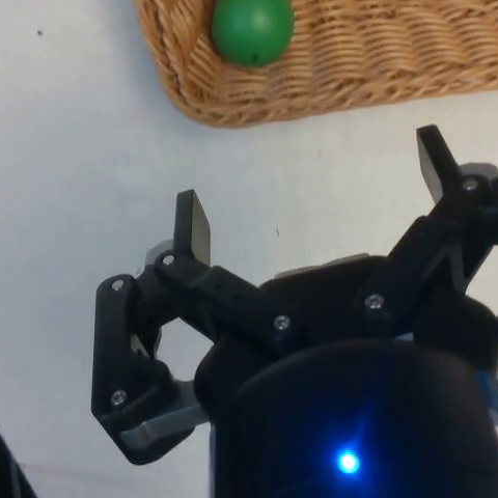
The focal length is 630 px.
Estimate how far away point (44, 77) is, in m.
0.395
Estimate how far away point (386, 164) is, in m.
0.427
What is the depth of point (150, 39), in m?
0.317
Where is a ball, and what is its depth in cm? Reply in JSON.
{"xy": [251, 28], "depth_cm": 33.1}
